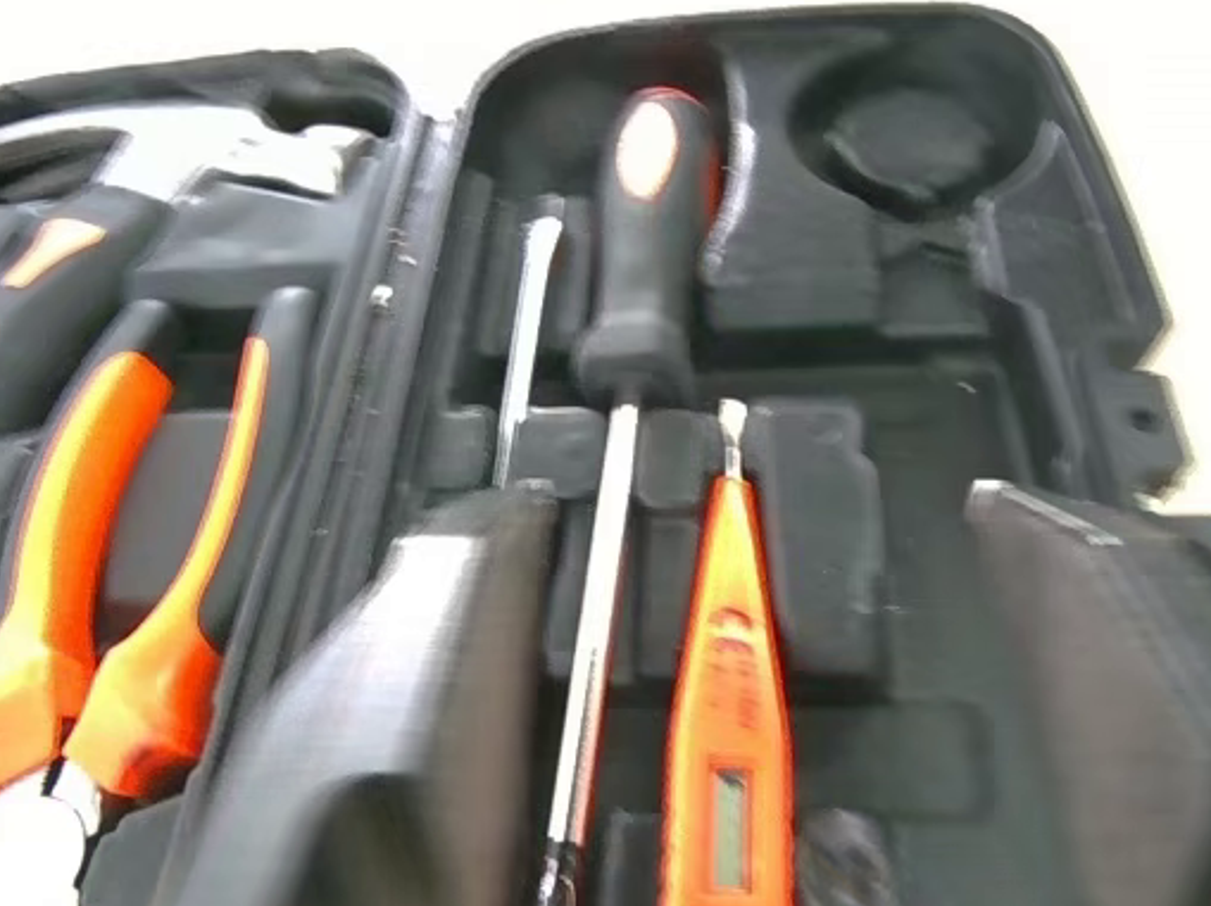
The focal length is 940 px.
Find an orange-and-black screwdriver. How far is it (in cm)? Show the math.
Location: (729, 842)
Endpoints: (673, 699), (783, 704)
Size in pixels = sqrt((783 - 673)^2 + (704 - 699)^2) = 110 px
True size ≈ 1.4 cm
Depth = focal length * true size / size in pixels = 940 * 1.4 / 110 = 12.0 cm
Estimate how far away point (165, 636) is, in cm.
15.4
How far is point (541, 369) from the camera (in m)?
0.189
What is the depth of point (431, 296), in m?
0.188
